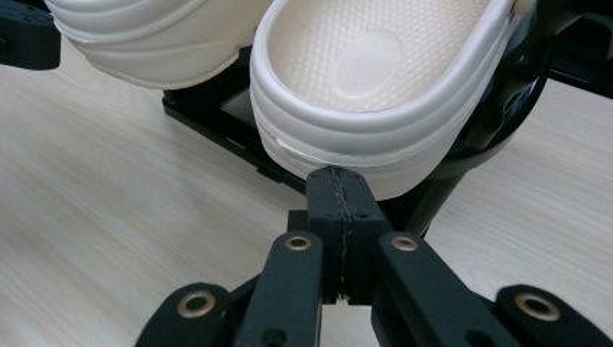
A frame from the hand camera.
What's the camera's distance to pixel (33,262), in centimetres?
20.8 cm
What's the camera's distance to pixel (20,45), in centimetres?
14.0 cm
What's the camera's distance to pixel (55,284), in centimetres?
20.0 cm
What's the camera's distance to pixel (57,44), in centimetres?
14.7 cm
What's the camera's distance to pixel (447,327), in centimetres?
4.9 cm
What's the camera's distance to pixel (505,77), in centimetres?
13.2 cm
